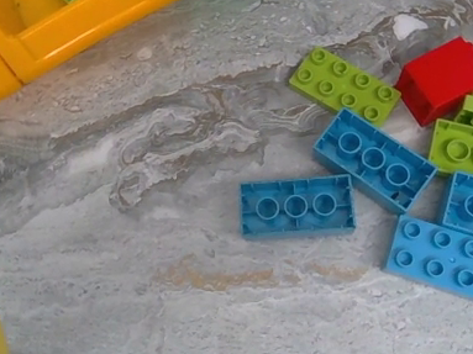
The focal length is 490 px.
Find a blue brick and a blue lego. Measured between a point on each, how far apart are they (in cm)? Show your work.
Blue brick: pixel (385, 170), depth ~ 27.6 cm
Blue lego: pixel (471, 267), depth ~ 25.5 cm
Gap in the image plane ~ 6.4 cm
Depth gap = 27.6 - 25.5 = 2.1 cm
Total distance = sqrt(gap in the image plane**2 + depth gap**2) = sqrt(6.4**2 + 2.1**2) = 6.7 cm
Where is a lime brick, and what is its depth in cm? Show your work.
Location: (325, 78)
Edges: (300, 65), (389, 113)
Span in the image = sqrt((389 - 300)**2 + (113 - 65)**2) = 101 px
Physical span ~ 6.3 cm
Depth = focal length * physical span / span in the image = 490 * 6.3 / 101 = 30.6 cm
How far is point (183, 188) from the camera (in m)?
0.308
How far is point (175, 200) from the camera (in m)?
0.307
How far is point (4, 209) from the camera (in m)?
0.320
